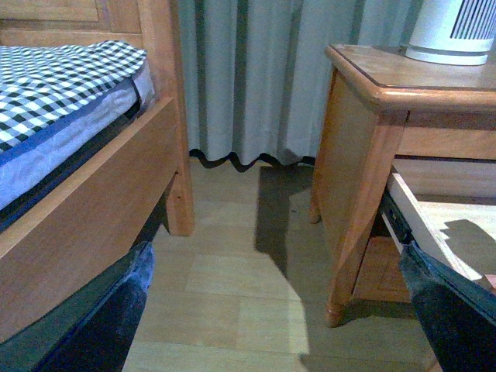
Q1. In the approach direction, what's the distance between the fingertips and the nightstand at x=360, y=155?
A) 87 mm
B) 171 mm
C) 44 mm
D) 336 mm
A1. D) 336 mm

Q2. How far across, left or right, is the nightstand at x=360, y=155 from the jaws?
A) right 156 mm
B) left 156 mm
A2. A) right 156 mm

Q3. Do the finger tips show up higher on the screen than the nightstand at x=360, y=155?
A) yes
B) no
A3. B) no

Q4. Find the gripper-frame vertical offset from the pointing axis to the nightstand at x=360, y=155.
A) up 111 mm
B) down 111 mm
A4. B) down 111 mm

